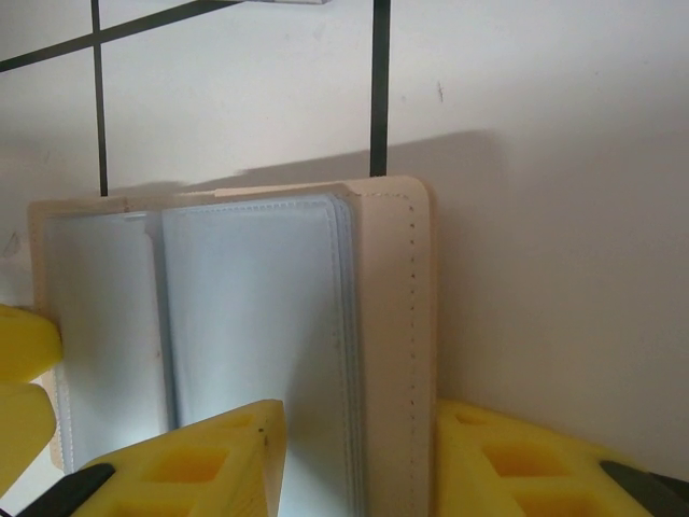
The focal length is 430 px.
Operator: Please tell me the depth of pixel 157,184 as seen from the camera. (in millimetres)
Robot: 126
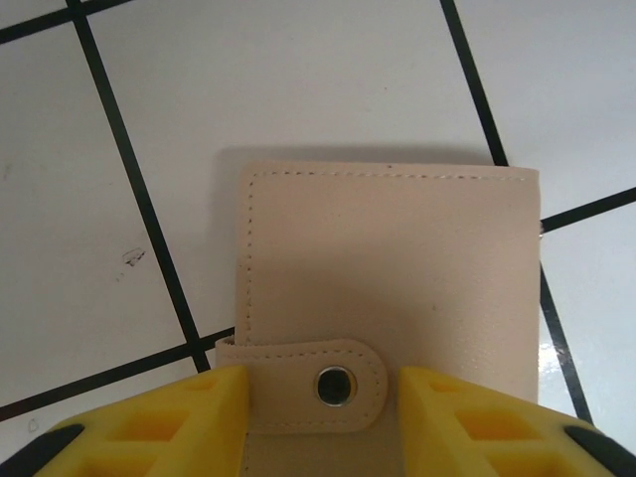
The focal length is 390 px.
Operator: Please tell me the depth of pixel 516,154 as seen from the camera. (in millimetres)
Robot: 111
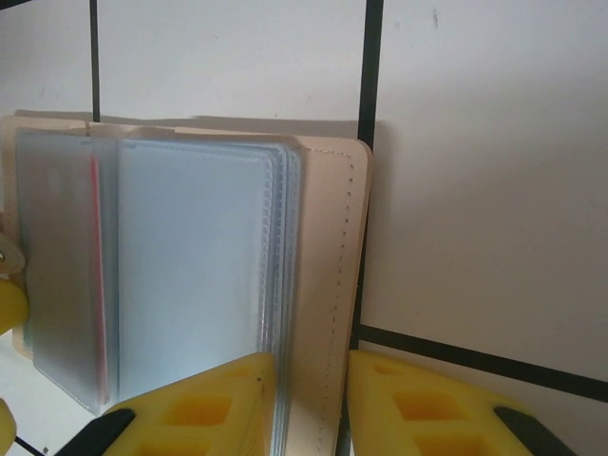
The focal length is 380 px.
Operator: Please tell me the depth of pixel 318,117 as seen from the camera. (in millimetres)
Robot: 90
